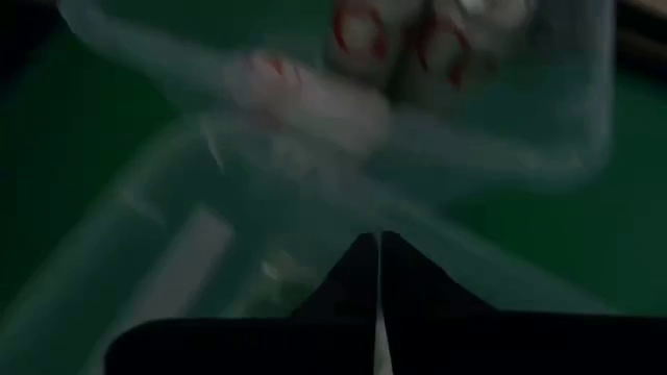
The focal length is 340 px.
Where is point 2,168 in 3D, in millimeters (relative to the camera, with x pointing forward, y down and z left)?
(271, -16, 269)

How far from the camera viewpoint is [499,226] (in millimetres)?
291

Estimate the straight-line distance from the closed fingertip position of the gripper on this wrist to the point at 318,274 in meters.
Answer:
0.16

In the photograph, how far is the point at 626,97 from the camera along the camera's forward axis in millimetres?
347

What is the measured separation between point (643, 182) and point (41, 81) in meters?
0.56

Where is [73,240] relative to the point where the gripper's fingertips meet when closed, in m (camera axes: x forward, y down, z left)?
(0.149, 0.021, 0.213)

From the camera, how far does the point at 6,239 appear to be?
0.835 ft

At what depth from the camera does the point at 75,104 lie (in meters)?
0.29

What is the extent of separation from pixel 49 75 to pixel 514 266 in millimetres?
437

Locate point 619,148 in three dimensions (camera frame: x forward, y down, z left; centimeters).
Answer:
(32.7, -3.9, -27.5)

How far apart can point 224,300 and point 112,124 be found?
0.597ft

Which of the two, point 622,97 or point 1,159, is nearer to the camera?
point 1,159

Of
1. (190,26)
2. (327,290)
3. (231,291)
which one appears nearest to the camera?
(327,290)

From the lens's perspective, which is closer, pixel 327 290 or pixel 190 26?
pixel 327 290

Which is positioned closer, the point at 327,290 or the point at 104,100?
the point at 327,290

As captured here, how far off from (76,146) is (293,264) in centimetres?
20.9

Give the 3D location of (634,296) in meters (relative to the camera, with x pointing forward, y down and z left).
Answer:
(0.281, 0.090, -0.248)

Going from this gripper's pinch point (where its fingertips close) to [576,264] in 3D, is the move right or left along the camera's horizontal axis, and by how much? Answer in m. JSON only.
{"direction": "right", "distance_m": 0.193}

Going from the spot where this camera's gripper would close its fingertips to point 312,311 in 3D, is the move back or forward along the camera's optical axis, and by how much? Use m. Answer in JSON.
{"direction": "back", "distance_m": 0.050}

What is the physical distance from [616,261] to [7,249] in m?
0.49

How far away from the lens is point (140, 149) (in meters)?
0.28

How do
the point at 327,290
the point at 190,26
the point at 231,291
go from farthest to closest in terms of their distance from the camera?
the point at 190,26, the point at 231,291, the point at 327,290

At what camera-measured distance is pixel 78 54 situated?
0.31 m

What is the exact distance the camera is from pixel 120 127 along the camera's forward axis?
0.952 feet

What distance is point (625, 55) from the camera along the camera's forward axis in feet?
1.17

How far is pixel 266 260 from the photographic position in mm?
256
